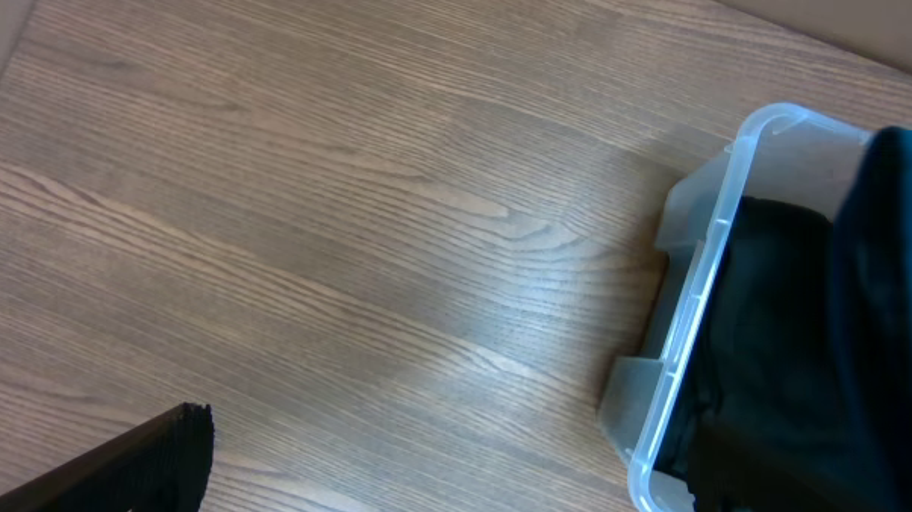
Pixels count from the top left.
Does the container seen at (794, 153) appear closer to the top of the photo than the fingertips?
yes

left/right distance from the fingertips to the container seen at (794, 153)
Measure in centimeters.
24.4 centimeters to the right

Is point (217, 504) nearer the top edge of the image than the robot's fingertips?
no

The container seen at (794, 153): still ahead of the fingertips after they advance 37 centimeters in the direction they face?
no

